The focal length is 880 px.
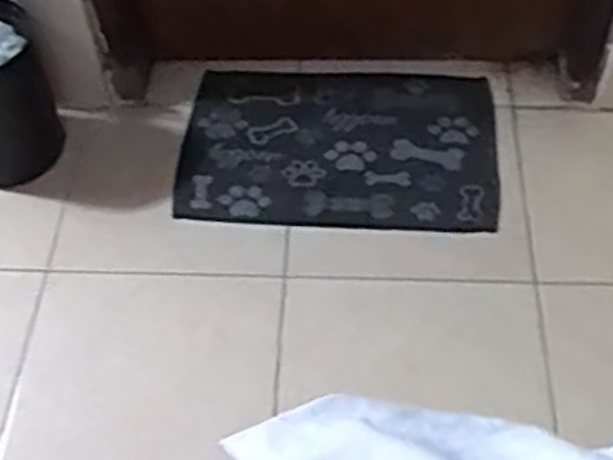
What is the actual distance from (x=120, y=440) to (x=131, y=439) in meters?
0.017

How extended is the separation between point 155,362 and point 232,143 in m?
0.450

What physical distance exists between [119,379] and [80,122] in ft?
1.812

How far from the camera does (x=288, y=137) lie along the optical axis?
1.641m

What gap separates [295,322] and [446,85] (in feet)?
1.984

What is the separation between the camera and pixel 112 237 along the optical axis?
1.528 meters

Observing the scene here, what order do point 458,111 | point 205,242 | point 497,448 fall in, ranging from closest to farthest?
point 497,448 → point 205,242 → point 458,111

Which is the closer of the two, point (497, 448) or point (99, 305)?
point (497, 448)

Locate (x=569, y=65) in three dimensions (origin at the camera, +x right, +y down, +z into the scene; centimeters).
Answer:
(53.5, -33.5, 181.2)

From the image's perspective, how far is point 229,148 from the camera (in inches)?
63.42

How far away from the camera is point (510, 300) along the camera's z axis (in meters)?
1.404

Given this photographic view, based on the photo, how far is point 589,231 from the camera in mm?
1499

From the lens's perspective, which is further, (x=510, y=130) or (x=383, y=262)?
(x=510, y=130)

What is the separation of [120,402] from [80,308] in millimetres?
183

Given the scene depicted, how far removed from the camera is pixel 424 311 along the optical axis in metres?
1.403

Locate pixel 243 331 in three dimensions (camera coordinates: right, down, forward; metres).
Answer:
(-0.100, 0.161, 1.393)

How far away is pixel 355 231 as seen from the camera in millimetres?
1506

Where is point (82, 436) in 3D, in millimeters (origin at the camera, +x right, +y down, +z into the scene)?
(-344, 316, 1337)

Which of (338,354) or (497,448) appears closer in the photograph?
(497,448)

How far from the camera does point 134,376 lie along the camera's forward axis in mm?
1378

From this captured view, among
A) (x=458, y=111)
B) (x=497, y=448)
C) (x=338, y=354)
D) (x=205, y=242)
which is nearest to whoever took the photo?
(x=497, y=448)

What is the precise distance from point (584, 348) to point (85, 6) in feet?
3.456

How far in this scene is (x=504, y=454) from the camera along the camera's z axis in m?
0.547
